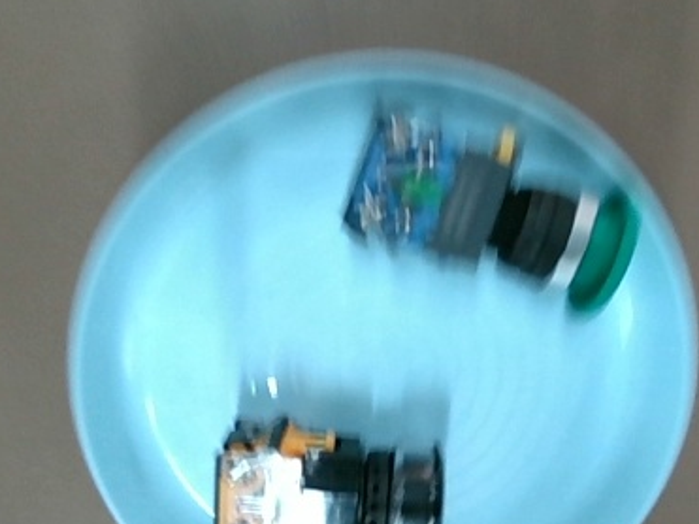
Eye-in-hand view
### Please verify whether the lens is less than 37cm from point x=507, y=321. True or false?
true

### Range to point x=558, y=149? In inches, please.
It's roughly 8.2in from the lens.

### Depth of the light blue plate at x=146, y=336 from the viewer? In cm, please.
The camera is 22.7cm from the light blue plate at x=146, y=336.

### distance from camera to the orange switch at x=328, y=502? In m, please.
Depth: 0.210m.

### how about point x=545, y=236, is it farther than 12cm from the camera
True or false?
true

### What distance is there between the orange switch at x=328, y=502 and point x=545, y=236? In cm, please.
They're about 9.8cm apart.

